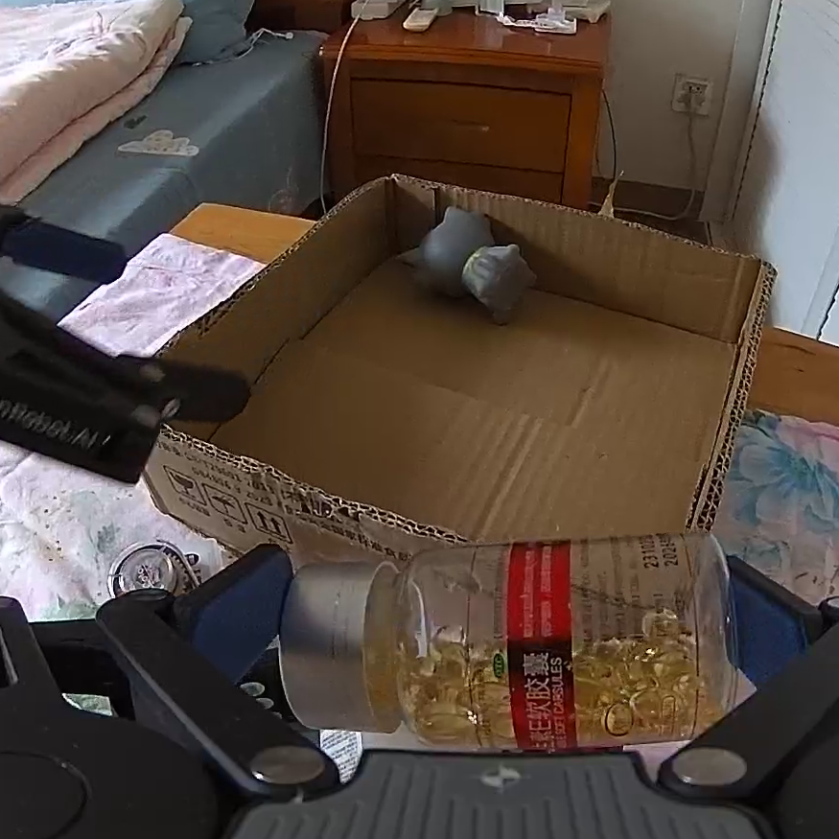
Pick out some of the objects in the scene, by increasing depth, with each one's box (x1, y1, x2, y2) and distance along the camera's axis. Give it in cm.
1. cardboard box: [146, 176, 774, 563], 36.7 cm
2. gray plush toy: [401, 206, 536, 324], 41.4 cm
3. wooden nightstand: [328, 11, 610, 207], 110.6 cm

